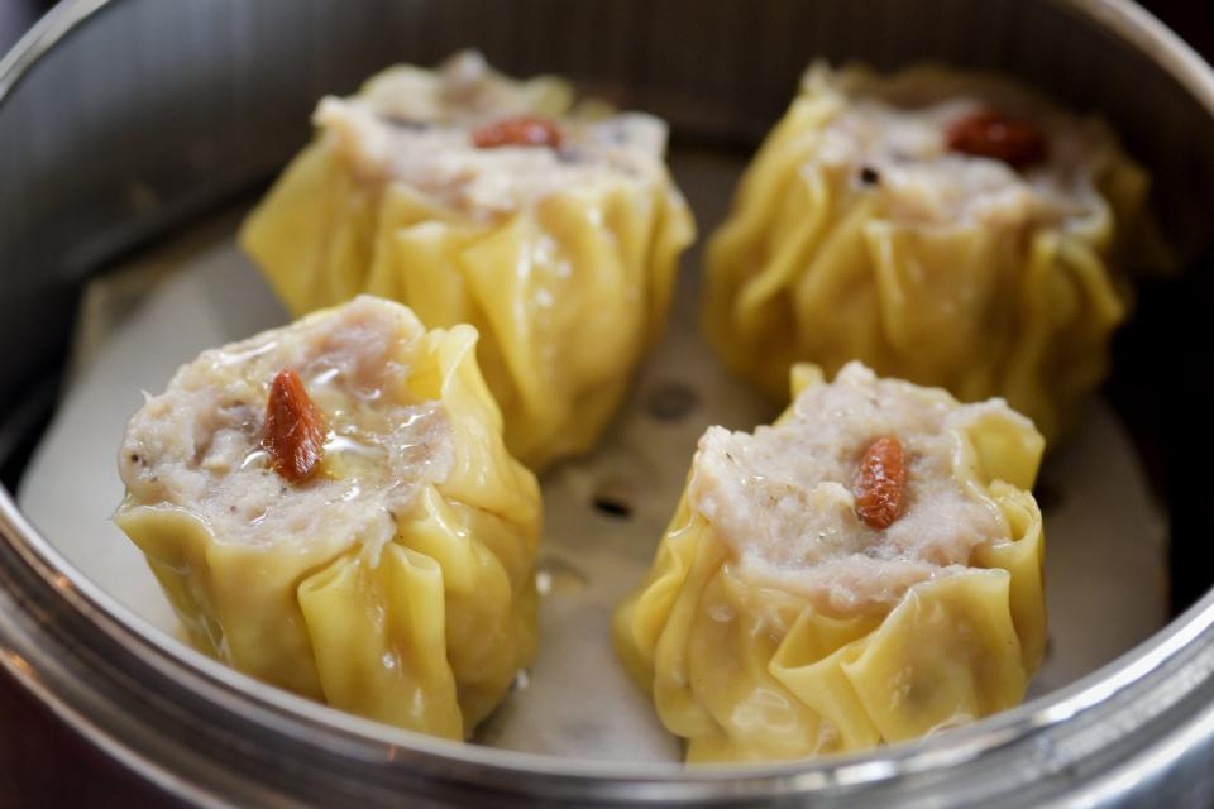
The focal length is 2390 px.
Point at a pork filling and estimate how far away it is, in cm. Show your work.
Position in the image: (455, 139)
Edges: (314, 119), (660, 159)
Size in pixels = √((660 − 314)² + (159 − 119)²) = 348 px
True size ≈ 4.1 cm
Depth = focal length × true size / size in pixels = 2390 × 4.1 / 348 = 28.2 cm
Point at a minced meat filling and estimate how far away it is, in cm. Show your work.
Position in the image: (230, 431)
Edges: (122, 469), (438, 403)
Size in pixels = √((438 − 122)² + (469 − 403)²) = 323 px
True size ≈ 3.2 cm
Depth = focal length × true size / size in pixels = 2390 × 3.2 / 323 = 23.7 cm
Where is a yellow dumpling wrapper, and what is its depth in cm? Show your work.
Position in the image: (487, 237)
Edges: (305, 149), (662, 320)
Size in pixels = √((662 − 305)² + (320 − 149)²) = 396 px
True size ≈ 4.6 cm
Depth = focal length × true size / size in pixels = 2390 × 4.6 / 396 = 27.8 cm
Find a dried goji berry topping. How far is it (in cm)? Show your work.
Position in the image: (294, 427)
Edges: (286, 369), (300, 480)
Size in pixels = √((300 − 286)² + (480 − 369)²) = 112 px
True size ≈ 1.1 cm
Depth = focal length × true size / size in pixels = 2390 × 1.1 / 112 = 23.5 cm
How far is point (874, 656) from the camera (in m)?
0.23
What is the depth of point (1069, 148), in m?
0.29
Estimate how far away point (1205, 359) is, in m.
0.29
